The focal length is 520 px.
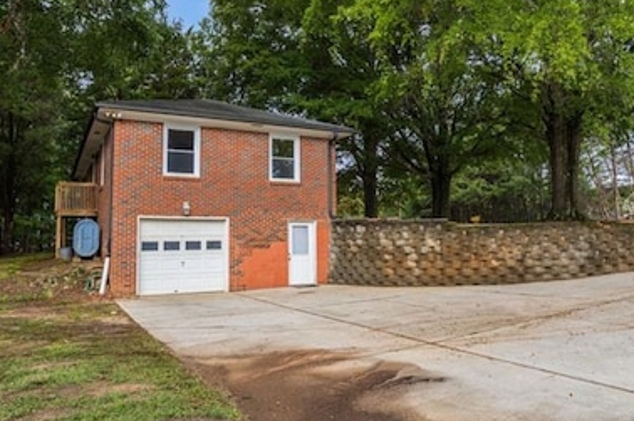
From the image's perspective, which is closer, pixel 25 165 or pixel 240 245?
pixel 240 245

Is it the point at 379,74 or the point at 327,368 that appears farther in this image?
the point at 379,74

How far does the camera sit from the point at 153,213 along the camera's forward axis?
13.0 m

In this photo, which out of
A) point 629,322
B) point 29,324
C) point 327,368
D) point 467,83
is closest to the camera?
point 327,368

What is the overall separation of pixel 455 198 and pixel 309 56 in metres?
14.3

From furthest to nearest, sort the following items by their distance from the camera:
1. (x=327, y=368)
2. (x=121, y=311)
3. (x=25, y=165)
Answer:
1. (x=25, y=165)
2. (x=121, y=311)
3. (x=327, y=368)

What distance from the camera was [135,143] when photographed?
42.2 ft

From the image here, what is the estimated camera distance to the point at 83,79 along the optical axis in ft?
83.3

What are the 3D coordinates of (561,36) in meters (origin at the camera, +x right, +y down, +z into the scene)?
(5.21, -3.72, 10.55)

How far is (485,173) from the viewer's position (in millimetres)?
30695

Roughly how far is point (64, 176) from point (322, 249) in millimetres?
19651

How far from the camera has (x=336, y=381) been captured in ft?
16.5

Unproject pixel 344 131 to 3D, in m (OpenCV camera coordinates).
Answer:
(0.86, -2.35, 15.34)

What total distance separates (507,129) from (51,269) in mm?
16003

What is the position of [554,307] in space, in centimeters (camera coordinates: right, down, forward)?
(401, 163, 863)

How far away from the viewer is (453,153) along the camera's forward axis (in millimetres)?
20711

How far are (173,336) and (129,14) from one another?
35.8ft

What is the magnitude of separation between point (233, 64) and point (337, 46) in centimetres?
473

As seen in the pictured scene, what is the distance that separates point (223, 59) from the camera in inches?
886

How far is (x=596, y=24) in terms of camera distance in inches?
417

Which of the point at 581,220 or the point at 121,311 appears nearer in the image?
the point at 121,311

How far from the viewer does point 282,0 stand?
18651 mm

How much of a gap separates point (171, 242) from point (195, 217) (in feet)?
2.68
